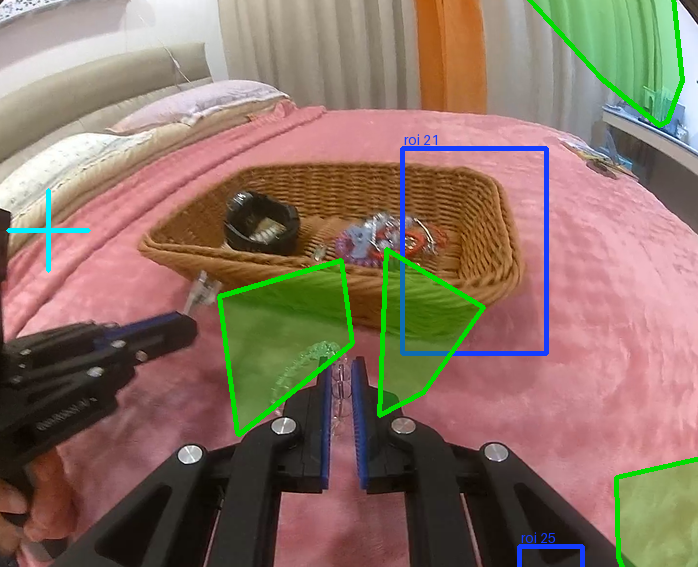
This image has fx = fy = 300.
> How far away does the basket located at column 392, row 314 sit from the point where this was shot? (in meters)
0.17 metres.
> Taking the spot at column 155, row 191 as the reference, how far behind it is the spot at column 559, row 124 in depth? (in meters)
0.86 metres.
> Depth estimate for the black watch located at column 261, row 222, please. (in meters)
0.26 metres.
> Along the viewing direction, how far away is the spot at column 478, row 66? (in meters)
1.35 metres.
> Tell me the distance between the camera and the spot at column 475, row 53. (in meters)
1.30 metres.
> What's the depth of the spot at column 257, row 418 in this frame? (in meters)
0.15 metres.
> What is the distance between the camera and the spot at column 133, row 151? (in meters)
0.58 metres.
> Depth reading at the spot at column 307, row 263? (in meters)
0.16 metres.
